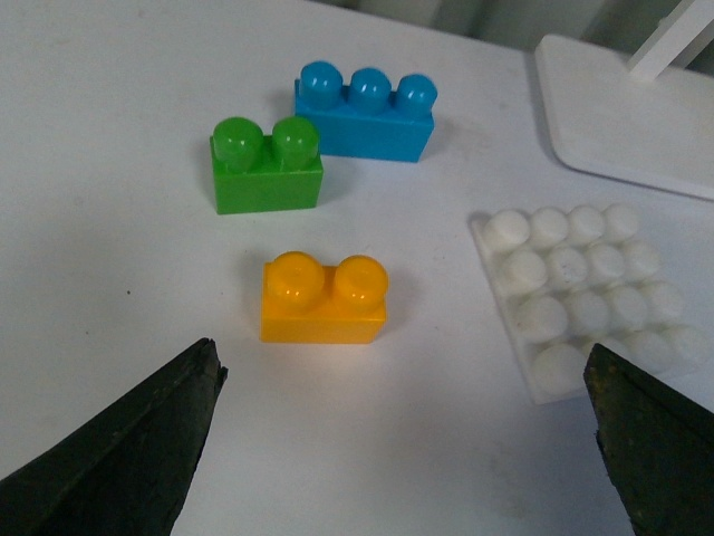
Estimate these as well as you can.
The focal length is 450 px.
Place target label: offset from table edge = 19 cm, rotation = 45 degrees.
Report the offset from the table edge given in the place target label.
The offset from the table edge is 19 cm.
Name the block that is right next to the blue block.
The green block
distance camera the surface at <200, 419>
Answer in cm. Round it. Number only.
9
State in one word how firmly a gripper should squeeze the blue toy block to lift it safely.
Gently
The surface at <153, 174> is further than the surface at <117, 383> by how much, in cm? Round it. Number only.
6
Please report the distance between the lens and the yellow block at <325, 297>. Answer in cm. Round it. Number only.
22
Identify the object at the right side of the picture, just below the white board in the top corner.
A white studded plate
